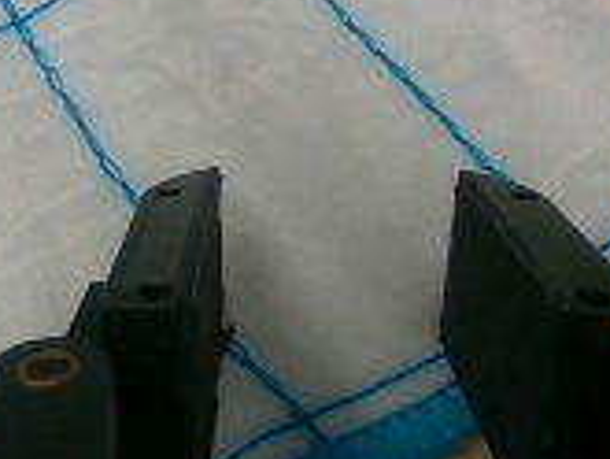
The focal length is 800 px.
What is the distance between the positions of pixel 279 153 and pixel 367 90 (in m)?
0.020

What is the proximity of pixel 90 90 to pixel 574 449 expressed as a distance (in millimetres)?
99

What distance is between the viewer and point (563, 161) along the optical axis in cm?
13.6

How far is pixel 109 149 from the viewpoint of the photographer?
0.438 feet

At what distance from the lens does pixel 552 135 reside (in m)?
0.138

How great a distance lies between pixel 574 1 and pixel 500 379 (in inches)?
3.58

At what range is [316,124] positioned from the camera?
0.137m

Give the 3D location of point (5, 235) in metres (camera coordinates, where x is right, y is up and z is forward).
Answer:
(-0.048, -0.001, 0.124)

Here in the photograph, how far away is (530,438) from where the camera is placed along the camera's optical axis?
0.254 ft

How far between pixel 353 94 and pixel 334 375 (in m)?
0.050

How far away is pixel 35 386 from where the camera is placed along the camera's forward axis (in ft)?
0.214

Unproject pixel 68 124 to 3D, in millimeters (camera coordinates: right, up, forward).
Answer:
(-41, 18, 135)

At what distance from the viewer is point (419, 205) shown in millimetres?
132

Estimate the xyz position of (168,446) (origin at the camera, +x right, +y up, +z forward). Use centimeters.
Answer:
(-1.3, -2.0, 7.4)

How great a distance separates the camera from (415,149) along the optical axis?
13.6cm

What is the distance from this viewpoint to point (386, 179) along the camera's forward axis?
0.133m

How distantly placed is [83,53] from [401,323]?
0.074 m

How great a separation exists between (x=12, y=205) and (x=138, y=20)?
0.042 meters
